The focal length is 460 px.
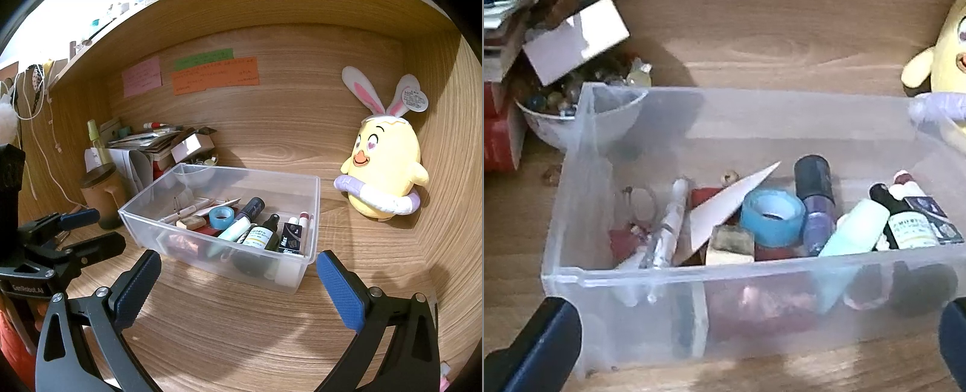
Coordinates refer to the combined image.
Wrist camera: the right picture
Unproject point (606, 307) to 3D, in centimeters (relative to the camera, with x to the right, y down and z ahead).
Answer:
(-4.7, 4.5, 17.5)

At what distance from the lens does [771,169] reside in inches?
12.22

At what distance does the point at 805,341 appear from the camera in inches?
8.88

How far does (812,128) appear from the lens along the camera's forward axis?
0.327m

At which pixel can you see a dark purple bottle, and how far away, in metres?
(815, 200), 0.291 metres

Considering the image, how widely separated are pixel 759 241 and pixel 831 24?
25.5cm

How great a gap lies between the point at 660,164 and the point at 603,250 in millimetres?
88

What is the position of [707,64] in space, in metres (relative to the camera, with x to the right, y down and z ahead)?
(-0.018, -0.122, 0.412)

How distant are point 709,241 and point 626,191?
107 mm

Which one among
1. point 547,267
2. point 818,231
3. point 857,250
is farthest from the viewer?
point 818,231

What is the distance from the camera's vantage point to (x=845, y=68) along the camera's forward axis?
17.73 inches

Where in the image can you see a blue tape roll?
(773, 216)

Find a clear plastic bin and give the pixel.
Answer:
(584, 216)

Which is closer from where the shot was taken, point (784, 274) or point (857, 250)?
point (784, 274)

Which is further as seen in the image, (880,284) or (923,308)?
(923,308)

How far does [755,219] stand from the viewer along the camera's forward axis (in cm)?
27.3

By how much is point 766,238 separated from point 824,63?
0.798 feet

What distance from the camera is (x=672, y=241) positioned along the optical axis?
0.239 meters

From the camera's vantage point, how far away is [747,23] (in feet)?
1.303

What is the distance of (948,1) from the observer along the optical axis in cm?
42.2
